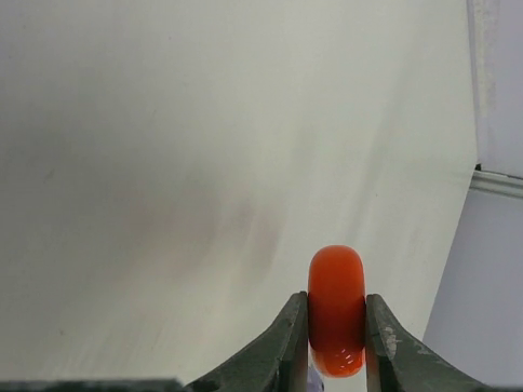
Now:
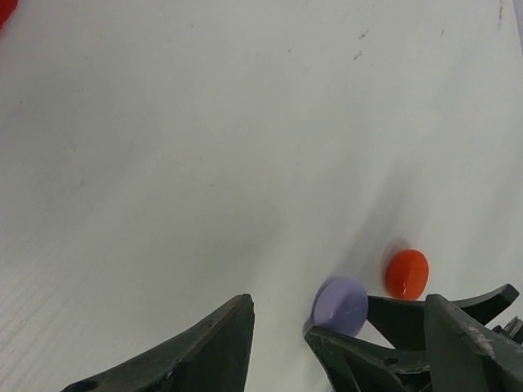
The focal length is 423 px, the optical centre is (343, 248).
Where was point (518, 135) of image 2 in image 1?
out of view
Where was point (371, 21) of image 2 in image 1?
out of view
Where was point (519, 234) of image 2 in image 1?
[435, 112]
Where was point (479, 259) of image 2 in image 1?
[383, 167]
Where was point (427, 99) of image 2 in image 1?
out of view
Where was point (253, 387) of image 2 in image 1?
out of view
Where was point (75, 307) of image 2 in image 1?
out of view
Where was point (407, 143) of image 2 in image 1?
out of view
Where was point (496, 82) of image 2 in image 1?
out of view
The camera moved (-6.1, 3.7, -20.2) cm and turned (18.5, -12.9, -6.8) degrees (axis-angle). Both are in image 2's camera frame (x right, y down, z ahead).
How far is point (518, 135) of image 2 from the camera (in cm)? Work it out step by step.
In image 1: out of view, so can't triangulate
Estimated depth ~ 54.4 cm
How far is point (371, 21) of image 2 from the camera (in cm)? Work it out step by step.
In image 1: out of view, so can't triangulate
Estimated depth ~ 29.5 cm
